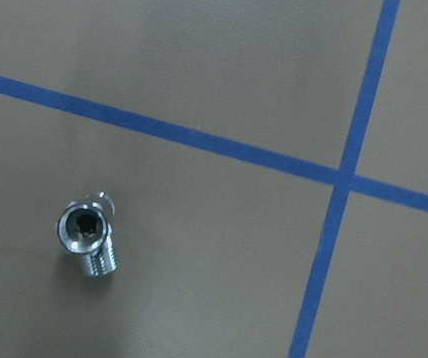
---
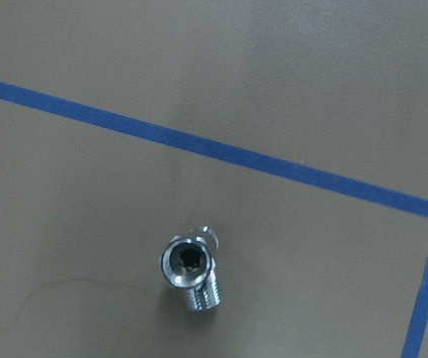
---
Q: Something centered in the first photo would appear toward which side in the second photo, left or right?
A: right
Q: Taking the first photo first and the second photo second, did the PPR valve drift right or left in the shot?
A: right
